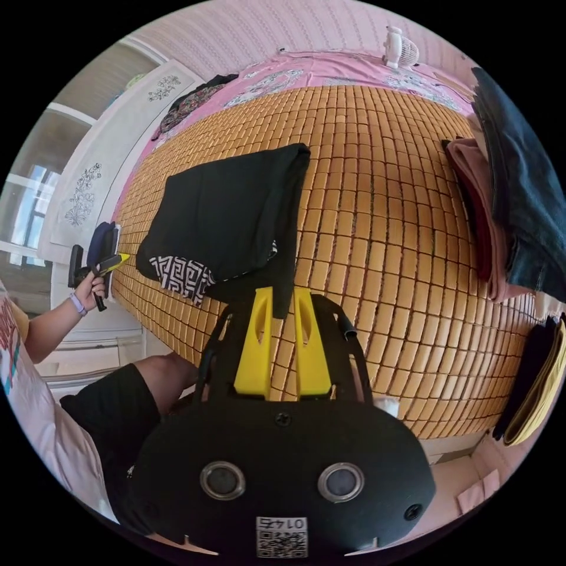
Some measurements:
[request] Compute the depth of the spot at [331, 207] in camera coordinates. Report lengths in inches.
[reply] It's roughly 8.5 inches from the lens.
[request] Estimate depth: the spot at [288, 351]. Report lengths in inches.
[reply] 8.7 inches.
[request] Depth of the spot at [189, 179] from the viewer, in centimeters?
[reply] 33.1 centimeters from the camera.
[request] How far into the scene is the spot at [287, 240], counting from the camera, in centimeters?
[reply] 23.2 centimeters or so.
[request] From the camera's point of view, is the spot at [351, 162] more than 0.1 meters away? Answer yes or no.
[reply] yes
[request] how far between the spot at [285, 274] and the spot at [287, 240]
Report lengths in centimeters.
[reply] It's about 4.9 centimeters.
